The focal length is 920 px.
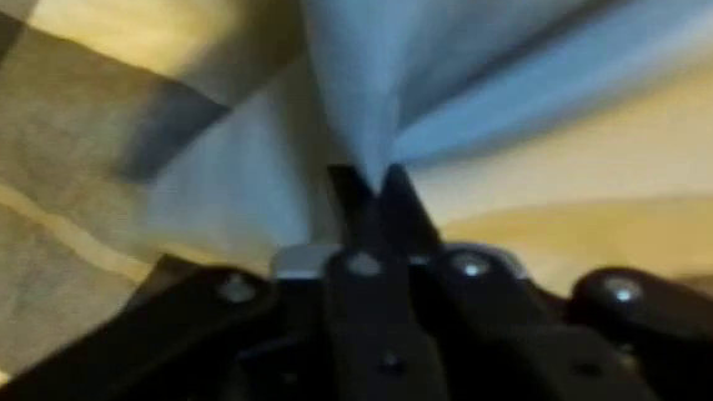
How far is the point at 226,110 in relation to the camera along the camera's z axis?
9.92 inches

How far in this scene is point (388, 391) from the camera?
3.82 inches

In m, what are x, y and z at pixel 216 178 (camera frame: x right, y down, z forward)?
(-0.040, -0.006, 0.261)

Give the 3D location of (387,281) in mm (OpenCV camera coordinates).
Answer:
(4, 11, 127)

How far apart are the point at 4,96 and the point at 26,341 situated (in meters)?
0.114

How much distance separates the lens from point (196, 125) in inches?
10.07

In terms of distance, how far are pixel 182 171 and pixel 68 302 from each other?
0.255 ft

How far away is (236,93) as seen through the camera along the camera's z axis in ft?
0.813

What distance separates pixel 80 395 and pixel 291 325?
3.5cm

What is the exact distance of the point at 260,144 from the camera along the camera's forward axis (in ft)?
0.820

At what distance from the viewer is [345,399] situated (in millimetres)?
96

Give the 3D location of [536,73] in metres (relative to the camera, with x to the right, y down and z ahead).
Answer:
(0.038, -0.028, 0.206)

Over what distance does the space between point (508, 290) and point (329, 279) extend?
0.93 inches

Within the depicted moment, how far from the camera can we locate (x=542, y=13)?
0.203 m

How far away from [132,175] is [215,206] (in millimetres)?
28

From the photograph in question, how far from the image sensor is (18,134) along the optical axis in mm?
255

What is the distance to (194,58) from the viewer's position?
23.9cm
